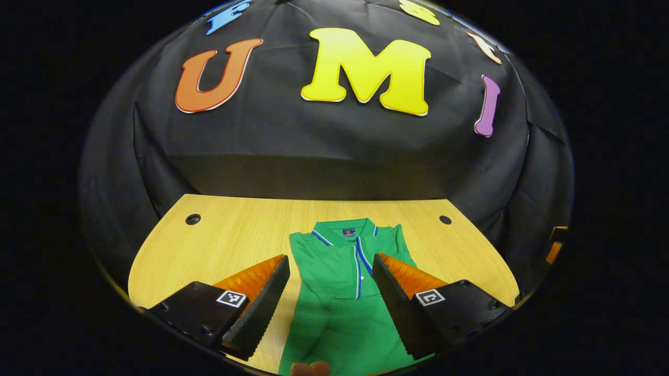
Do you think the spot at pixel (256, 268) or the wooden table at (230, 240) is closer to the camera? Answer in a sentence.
Between the spot at pixel (256, 268) and the wooden table at (230, 240), the one that comes first in depth is the spot at pixel (256, 268).

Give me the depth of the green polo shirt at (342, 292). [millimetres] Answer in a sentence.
The green polo shirt at (342, 292) sits 264 millimetres from the camera.

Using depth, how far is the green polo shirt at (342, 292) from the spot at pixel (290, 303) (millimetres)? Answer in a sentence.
A straight line from the green polo shirt at (342, 292) to the spot at pixel (290, 303) would be 102 millimetres long.

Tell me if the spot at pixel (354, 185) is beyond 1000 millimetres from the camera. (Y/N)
N.

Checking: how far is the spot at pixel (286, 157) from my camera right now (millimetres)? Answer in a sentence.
The camera is separated from the spot at pixel (286, 157) by 417 millimetres.

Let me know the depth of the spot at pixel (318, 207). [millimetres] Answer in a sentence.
Relative to the camera, the spot at pixel (318, 207) sits at a depth of 506 millimetres.

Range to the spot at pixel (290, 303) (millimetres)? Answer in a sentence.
From the viewpoint of this photo, the spot at pixel (290, 303) is 235 millimetres away.

